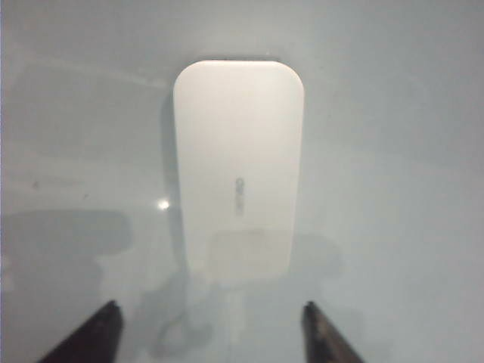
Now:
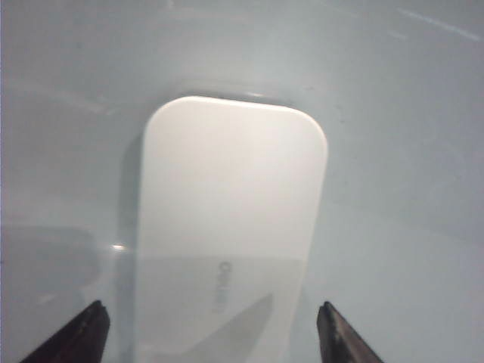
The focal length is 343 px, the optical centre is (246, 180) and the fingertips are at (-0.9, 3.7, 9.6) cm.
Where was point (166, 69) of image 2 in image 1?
[184, 42]
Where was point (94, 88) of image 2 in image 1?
[135, 65]
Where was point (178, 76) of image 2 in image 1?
[192, 45]
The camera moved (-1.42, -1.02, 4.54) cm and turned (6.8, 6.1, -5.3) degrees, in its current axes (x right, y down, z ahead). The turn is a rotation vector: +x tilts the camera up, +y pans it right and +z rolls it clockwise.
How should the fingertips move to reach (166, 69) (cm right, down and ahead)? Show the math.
Match in image 1: (184, 42)
Lens distortion: small
With the camera's turn undone = (184, 42) rotated by (-6.8, -6.1, 5.3) degrees = (160, 78)
Parallax in y = 78 - 69 = 9 px, too small to triangulate
Depth ≈ 12.7 cm
Right of the camera = (x - centre x) × depth / focal length = (166 - 246) × 12.7 / 343 = -3.0 cm
Down from the camera = (y - centre y) × depth / focal length = (69 - 180) × 12.7 / 343 = -4.1 cm
From the fingertips = (right, down, depth) - fingertips = (-3.0, -4.1, 12.7) - (-0.9, 3.7, 9.6) = (-2.1, -7.8, 3.1) cm
Between the fingers? no
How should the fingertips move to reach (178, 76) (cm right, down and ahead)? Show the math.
Match in image 1: (192, 45)
Lens distortion: small, but there's too little parallax to triangulate reliably
Depth ≈ 12.8 cm
Right of the camera = (x - centre x) × depth / focal length = (178 - 246) × 12.8 / 343 = -2.5 cm
Down from the camera = (y - centre y) × depth / focal length = (76 - 180) × 12.8 / 343 = -3.9 cm
From the fingertips = (right, down, depth) - fingertips = (-2.5, -3.9, 12.8) - (-0.9, 3.7, 9.6) = (-1.6, -7.6, 3.2) cm
Between the fingers? no
